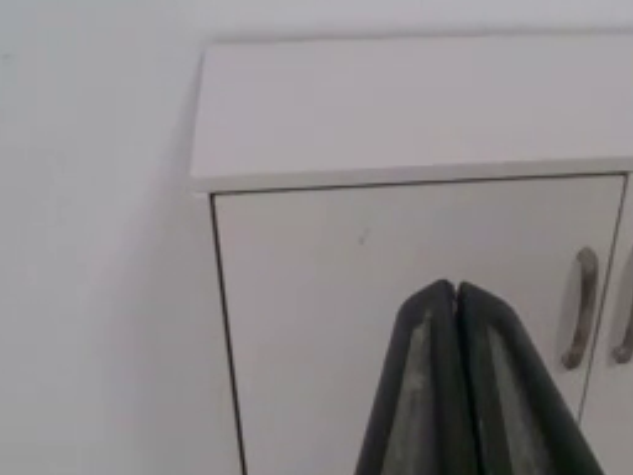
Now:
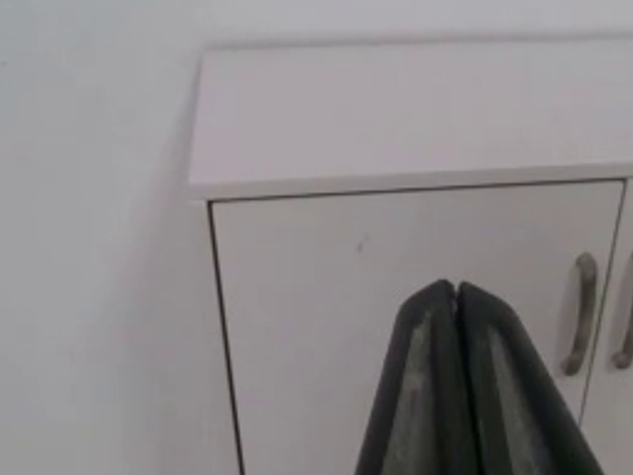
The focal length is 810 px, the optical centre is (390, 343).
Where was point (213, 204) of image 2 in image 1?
[216, 197]
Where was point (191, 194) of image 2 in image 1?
[193, 187]
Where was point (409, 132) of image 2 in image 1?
[410, 127]
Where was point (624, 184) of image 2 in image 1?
[625, 178]
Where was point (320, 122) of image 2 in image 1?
[321, 117]
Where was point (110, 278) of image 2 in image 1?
[111, 272]
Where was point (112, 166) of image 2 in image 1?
[114, 161]
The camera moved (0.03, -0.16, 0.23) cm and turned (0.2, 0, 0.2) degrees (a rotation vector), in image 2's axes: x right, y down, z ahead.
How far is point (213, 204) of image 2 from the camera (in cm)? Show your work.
Same point in image 1: (216, 197)
Lens distortion: small
With the camera's turn undone = (216, 197) rotated by (-0.2, 0, -0.2) degrees = (216, 201)
Parallax in x = 216 - 213 = 3 px, too small to triangulate
Depth ~ 46.4 cm
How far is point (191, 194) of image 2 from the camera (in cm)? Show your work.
Same point in image 1: (193, 187)
Lens distortion: small
With the camera's turn undone = (193, 187) rotated by (-0.2, 0, -0.2) degrees = (193, 191)
Parallax in y = 191 - 194 = -3 px, too small to triangulate
Depth ~ 44.7 cm
